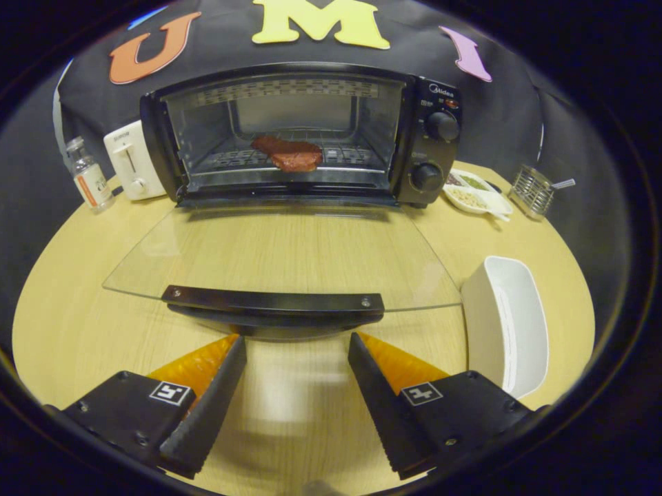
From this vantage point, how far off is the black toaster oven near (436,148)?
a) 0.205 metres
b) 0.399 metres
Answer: a
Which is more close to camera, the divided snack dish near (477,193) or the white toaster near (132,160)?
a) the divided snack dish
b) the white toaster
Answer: b
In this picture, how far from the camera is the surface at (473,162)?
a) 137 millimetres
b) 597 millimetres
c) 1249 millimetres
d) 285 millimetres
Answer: b
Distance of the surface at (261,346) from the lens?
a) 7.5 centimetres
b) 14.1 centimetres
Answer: b
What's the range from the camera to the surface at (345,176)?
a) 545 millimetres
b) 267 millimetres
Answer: b
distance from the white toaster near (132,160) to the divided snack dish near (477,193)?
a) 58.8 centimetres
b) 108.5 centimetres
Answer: a
